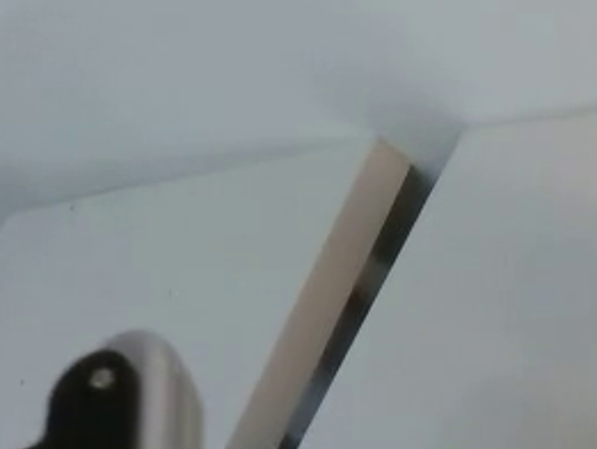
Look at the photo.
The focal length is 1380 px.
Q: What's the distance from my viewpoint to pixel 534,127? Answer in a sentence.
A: Pixel 534,127 sits about 800 mm away.
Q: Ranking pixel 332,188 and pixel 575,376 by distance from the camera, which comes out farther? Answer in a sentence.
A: Pixel 332,188 lies farther out.
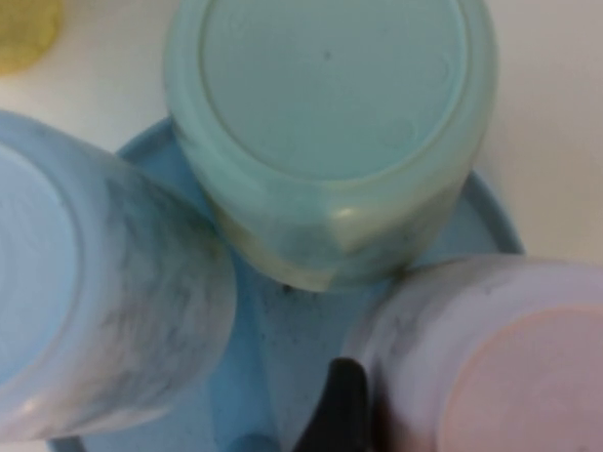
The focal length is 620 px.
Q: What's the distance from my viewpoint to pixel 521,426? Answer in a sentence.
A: Pixel 521,426 sits about 94 mm away.
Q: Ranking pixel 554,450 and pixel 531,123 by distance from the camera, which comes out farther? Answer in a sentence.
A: Pixel 531,123 lies farther out.
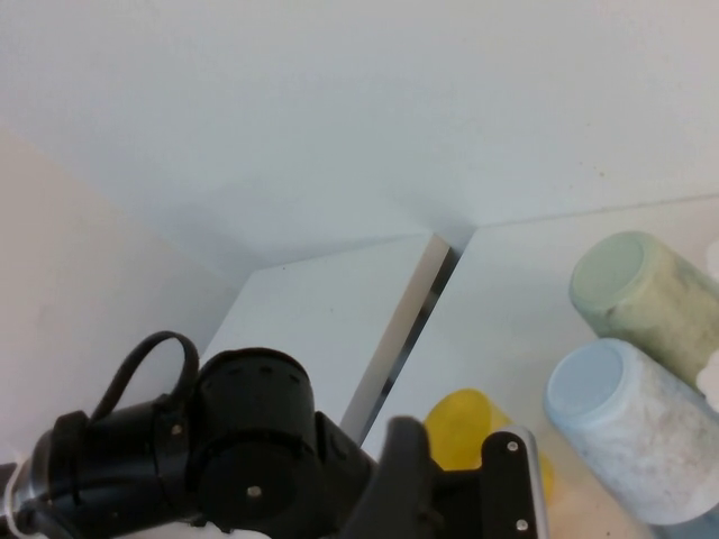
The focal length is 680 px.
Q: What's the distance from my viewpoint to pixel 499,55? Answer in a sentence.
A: Pixel 499,55 sits about 563 mm away.
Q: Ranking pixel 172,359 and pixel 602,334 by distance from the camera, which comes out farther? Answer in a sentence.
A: Pixel 172,359 lies farther out.
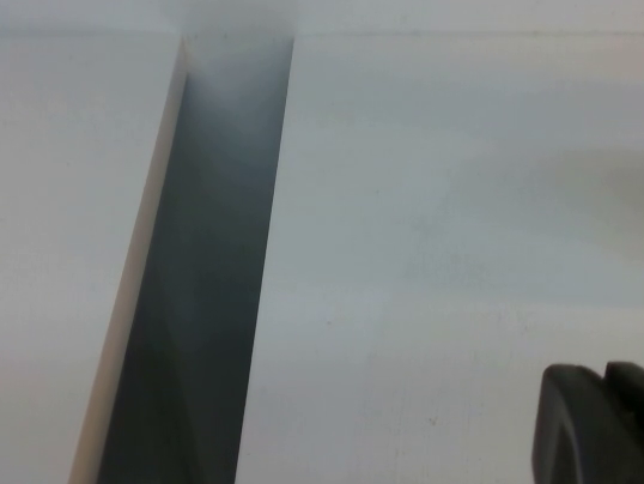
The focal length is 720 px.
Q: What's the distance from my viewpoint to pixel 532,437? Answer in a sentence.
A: Pixel 532,437 sits about 305 mm away.
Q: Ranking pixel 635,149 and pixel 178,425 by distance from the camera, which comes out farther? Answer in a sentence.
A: Pixel 178,425 lies farther out.
